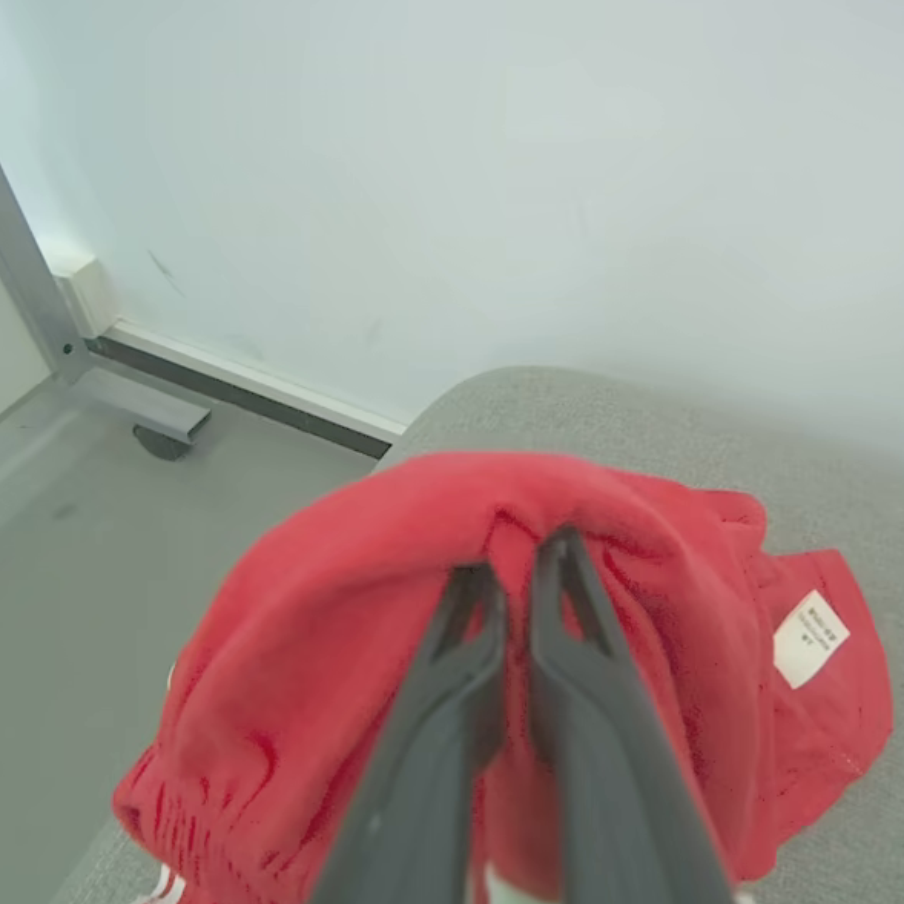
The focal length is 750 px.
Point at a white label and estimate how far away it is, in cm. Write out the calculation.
Location: (809, 634)
Endpoints: (779, 670), (832, 610)
Size in the image = √((832 - 779)² + (670 - 610)²) = 80 px
Actual size ≈ 3.3 cm
Distance from the camera = focal length · actual size / size in the image = 750 · 3.3 / 80 = 30.9 cm
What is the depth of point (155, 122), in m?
0.687
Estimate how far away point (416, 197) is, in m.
0.635
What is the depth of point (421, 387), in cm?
78.6
